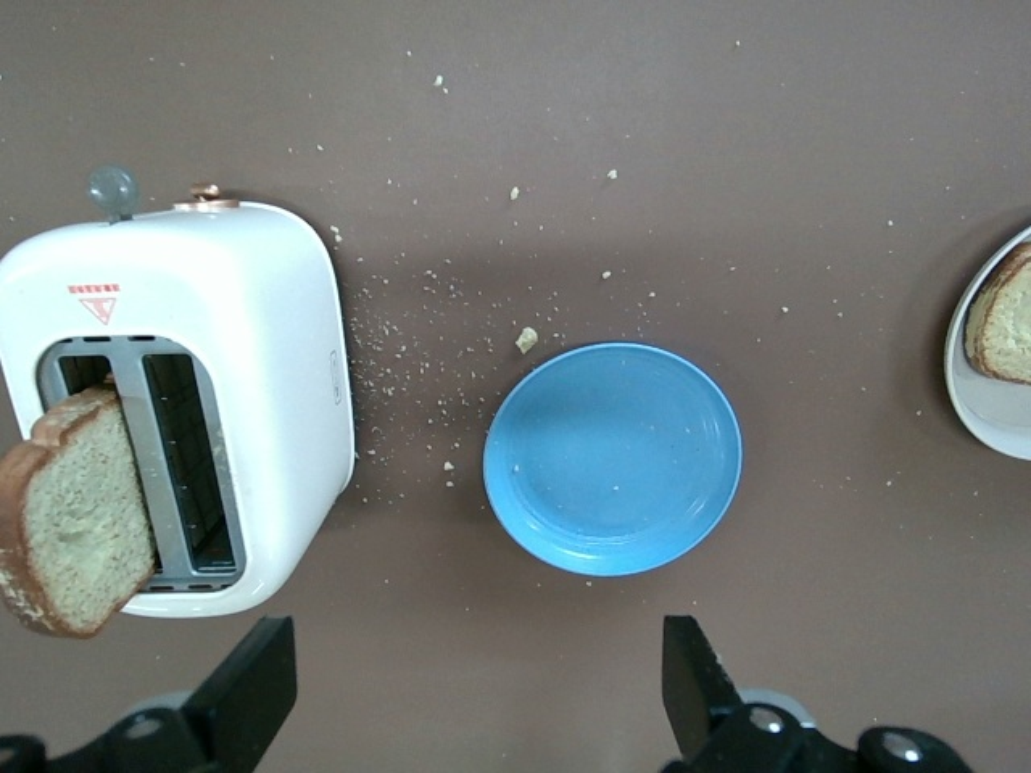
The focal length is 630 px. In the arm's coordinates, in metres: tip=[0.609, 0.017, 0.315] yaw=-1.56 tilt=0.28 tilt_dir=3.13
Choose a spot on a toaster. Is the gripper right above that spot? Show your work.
Toaster: at (202, 305)
Going straight down, the gripper lands at: (507, 321)
Offset right in the image ≈ -0.141 m
Offset up in the image ≈ 0.053 m
Image right, in the arm's axes = (cos(yaw), sin(yaw)) = (cos(-1.56), sin(-1.56)) = (0.011, -1.000)
Image up, in the arm's axes = (-sin(yaw), cos(yaw)) = (1.000, 0.011)
Move = offset right × image right + offset up × image up = -0.141 × (0.011, -1.000) + 0.053 × (1.000, 0.011) = (0.051, 0.142) m
Target = tip + move = (0.609, 0.017) + (0.051, 0.142) = (0.660, 0.159) m
Length of the move = √(0.051² + 0.142²) = 0.151 m
Lined up (within 0.02 m)? 0.151 ≥ 0.02, so no
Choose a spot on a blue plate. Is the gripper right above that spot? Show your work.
Blue plate: at (614, 451)
Going straight down, the gripper lands at: (507, 321)
Offset right in the image ≈ 0.082 m
Offset up in the image ≈ -0.105 m
Image right, in the arm's axes = (cos(yaw), sin(yaw)) = (cos(-1.56), sin(-1.56)) = (0.011, -1.000)
Image up, in the arm's axes = (-sin(yaw), cos(yaw)) = (1.000, 0.011)
Move = offset right × image right + offset up × image up = 0.082 × (0.011, -1.000) + (-0.105) × (1.000, 0.011) = (-0.104, -0.083) m
Target = tip + move = (0.609, 0.017) + (-0.104, -0.083) = (0.505, -0.066) m
Length of the move = √((-0.104)² + (-0.083)²) = 0.133 m
Lined up (within 0.02 m)? 0.133 ≥ 0.02, so no
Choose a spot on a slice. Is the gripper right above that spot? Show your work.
Slice: at (76, 540)
Going straight down, the gripper lands at: (507, 321)
Offset right in the image ≈ -0.201 m
Offset up in the image ≈ -0.049 m
Image right, in the arm's axes = (cos(yaw), sin(yaw)) = (cos(-1.56), sin(-1.56)) = (0.011, -1.000)
Image up, in the arm's axes = (-sin(yaw), cos(yaw)) = (1.000, 0.011)
Move = offset right × image right + offset up × image up = -0.201 × (0.011, -1.000) + (-0.049) × (1.000, 0.011) = (-0.051, 0.200) m
Target = tip + move = (0.609, 0.017) + (-0.051, 0.200) = (0.558, 0.217) m
Length of the move = √((-0.051)² + 0.200²) = 0.206 m
Lined up (within 0.02 m)? 0.206 ≥ 0.02, so no
